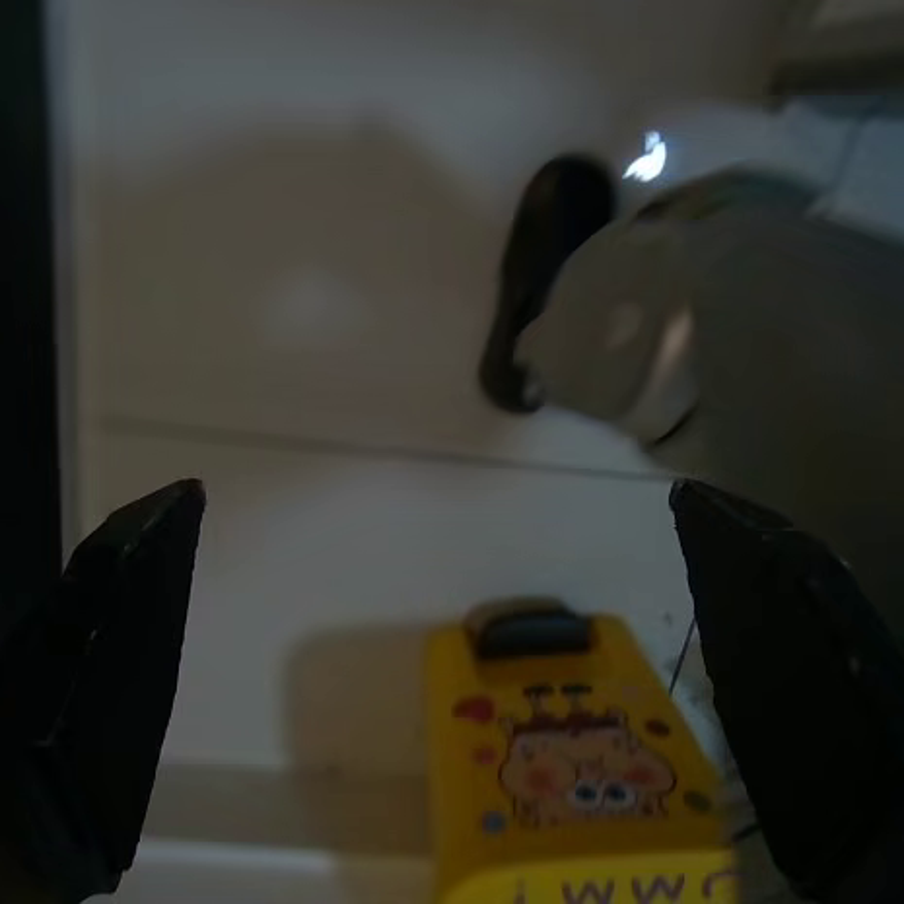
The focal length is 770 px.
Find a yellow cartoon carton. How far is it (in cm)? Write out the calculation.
Location: (572, 776)
Edges: (430, 752), (700, 752)
Size in the image = 700 - 430 = 270 px
Physical size ~ 19.7 cm
Depth = focal length * physical size / size in the image = 770 * 19.7 / 270 = 56.2 cm
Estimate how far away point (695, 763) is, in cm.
54.2
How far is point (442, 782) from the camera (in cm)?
55.6
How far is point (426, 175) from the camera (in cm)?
55.7
